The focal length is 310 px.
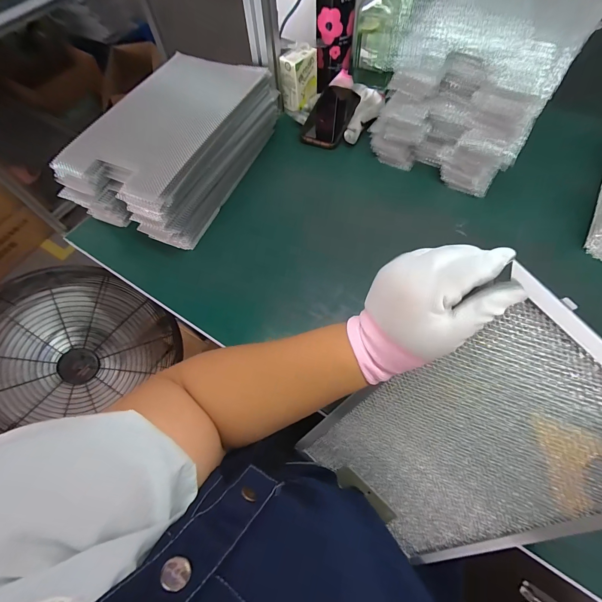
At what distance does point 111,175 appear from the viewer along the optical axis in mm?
506

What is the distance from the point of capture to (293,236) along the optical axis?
20.95 inches

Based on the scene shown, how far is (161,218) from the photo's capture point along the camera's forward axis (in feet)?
1.477

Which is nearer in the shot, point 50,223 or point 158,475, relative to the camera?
point 158,475

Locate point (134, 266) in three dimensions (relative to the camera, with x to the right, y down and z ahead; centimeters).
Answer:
(-28.7, -6.0, 53.7)

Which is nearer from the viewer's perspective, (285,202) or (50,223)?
(285,202)

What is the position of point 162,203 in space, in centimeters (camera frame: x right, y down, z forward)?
(-19.6, -13.8, 44.0)

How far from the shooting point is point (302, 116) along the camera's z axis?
24.73 inches

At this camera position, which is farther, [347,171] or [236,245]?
[347,171]

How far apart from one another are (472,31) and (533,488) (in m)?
0.550

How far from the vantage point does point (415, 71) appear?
431 millimetres

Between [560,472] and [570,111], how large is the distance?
1023 millimetres

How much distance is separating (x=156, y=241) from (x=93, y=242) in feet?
0.411

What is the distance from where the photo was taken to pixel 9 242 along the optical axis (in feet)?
4.486

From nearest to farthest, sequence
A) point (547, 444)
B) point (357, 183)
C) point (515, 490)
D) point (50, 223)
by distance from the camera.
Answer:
point (547, 444), point (515, 490), point (357, 183), point (50, 223)

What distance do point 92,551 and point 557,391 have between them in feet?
1.025

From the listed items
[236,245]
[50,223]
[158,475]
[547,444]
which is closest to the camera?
[158,475]

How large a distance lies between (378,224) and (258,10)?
1.325ft

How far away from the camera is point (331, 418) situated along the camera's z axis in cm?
38.5

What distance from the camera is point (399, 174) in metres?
0.588

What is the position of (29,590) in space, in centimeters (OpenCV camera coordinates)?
(-10.5, 11.1, 12.0)

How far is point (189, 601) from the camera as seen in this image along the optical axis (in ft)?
0.486

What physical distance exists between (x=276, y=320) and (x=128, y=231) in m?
0.320
